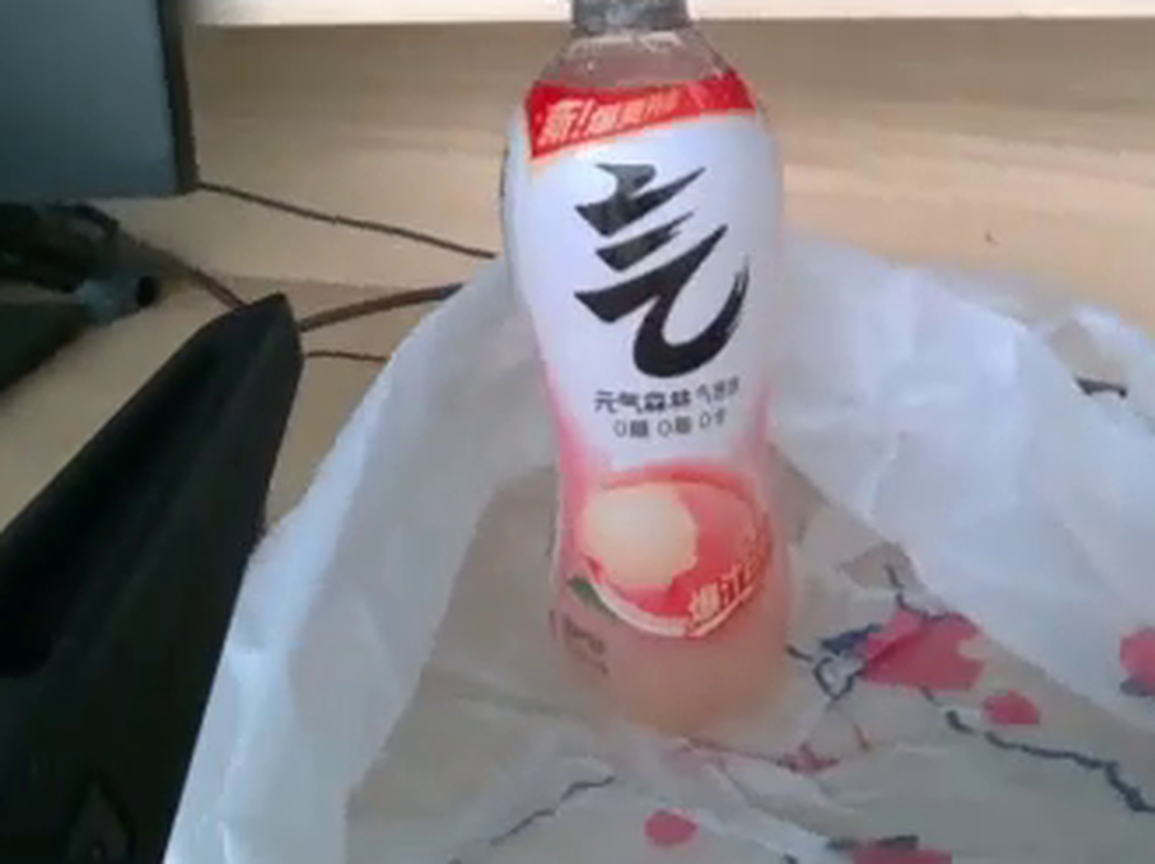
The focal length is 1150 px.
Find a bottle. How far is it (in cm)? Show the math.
Pixel: (645, 166)
Opposite edges: (531, 318), (773, 314)
Size in pixels = √((773 - 531)² + (318 - 314)²) = 242 px
True size ≈ 5.6 cm
Depth = focal length × true size / size in pixels = 1150 × 5.6 / 242 = 26.6 cm
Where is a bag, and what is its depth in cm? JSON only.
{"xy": [1034, 774], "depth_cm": 29.6}
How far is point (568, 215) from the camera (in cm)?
24.7
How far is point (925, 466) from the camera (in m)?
0.361
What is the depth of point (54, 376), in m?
0.546
